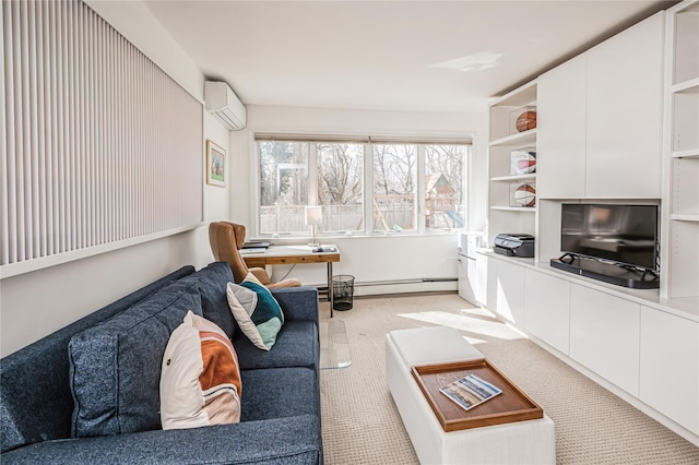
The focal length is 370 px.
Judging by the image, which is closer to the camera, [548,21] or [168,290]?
[168,290]

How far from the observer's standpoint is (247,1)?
7.26 ft

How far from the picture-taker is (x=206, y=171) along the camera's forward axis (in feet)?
11.6

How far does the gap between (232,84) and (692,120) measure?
3.65 m

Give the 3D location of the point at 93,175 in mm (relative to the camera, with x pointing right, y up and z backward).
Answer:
(-1143, 256, -1659)

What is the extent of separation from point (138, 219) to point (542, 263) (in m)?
3.18

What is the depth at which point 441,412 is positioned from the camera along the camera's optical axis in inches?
60.5

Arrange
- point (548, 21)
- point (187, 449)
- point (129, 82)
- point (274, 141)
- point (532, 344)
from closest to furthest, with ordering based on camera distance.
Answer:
point (187, 449)
point (129, 82)
point (548, 21)
point (532, 344)
point (274, 141)

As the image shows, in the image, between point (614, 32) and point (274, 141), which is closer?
point (614, 32)

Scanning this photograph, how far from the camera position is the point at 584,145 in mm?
2785

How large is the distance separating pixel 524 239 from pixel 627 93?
1.54 metres

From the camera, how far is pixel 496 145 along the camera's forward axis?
4117 millimetres

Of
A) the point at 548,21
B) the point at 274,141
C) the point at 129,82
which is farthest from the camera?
the point at 274,141

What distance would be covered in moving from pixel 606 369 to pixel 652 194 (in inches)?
45.0

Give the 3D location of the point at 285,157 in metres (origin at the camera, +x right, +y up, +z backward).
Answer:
(-0.81, 0.95, -4.73)

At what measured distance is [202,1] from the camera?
7.25ft

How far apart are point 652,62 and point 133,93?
3.02 metres

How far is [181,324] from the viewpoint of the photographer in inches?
54.8

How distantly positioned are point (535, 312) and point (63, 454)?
3.21m

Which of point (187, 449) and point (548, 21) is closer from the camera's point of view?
point (187, 449)

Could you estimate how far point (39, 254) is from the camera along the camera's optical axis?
4.33 ft

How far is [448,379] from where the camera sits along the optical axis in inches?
72.2

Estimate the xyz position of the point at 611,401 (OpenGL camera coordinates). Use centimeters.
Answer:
(164, -106, -234)
